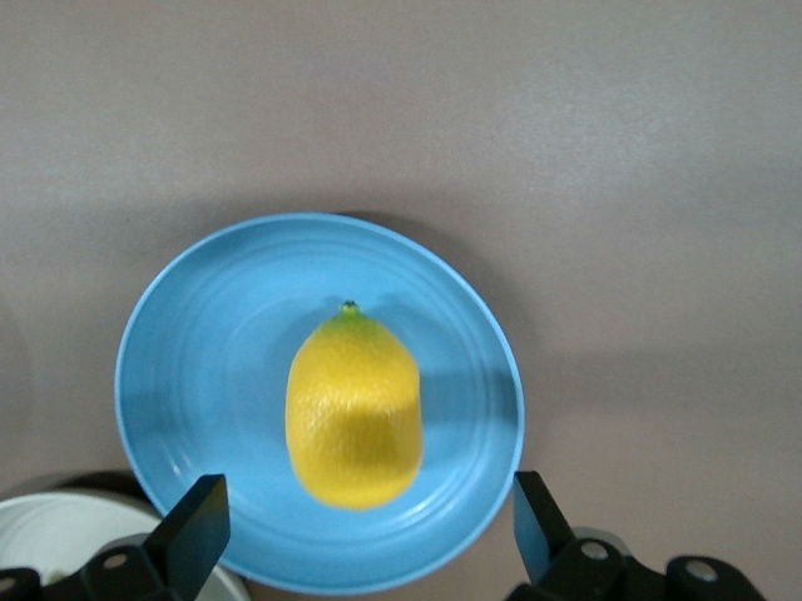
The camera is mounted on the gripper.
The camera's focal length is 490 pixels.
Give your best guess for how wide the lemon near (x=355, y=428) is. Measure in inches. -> 2.2
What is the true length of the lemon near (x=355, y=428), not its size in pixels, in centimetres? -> 8.8
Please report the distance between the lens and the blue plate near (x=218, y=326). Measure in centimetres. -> 24.5
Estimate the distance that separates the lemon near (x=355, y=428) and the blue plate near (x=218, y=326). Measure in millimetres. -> 100
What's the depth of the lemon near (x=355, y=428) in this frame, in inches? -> 7.5
